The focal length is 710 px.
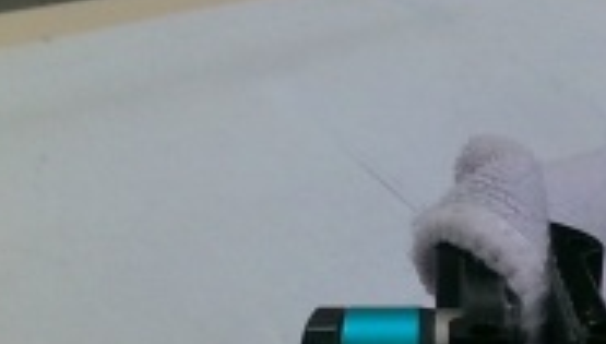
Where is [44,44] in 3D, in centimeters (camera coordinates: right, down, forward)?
(-11.7, -5.8, 36.9)

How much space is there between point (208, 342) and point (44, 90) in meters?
0.163

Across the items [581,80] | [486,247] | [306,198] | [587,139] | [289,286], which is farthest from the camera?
[581,80]

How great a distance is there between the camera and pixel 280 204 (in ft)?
0.916

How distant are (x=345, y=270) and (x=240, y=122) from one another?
99 millimetres

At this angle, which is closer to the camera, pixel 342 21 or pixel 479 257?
pixel 479 257

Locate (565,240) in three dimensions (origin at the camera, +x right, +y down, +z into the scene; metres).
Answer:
(0.037, 0.010, 0.095)

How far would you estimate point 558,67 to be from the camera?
0.384 metres

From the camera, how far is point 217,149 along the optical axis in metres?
0.308

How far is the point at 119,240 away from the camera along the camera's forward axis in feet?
0.858

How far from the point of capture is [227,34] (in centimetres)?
38.9

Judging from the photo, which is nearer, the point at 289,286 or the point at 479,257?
the point at 479,257

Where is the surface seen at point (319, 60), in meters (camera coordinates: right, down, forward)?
(0.010, -0.055, 0.372)

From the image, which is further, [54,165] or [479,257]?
[54,165]

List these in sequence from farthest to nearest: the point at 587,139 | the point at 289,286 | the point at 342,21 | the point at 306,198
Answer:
the point at 342,21
the point at 587,139
the point at 306,198
the point at 289,286

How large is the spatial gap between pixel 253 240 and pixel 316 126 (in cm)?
8.0

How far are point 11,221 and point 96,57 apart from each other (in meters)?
0.118

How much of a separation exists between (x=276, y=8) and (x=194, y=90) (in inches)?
3.78

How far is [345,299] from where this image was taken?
240mm

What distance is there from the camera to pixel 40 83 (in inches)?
13.43

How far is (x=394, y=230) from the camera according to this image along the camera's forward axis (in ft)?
0.883

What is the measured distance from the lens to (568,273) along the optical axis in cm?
8.6

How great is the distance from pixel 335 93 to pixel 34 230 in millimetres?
147
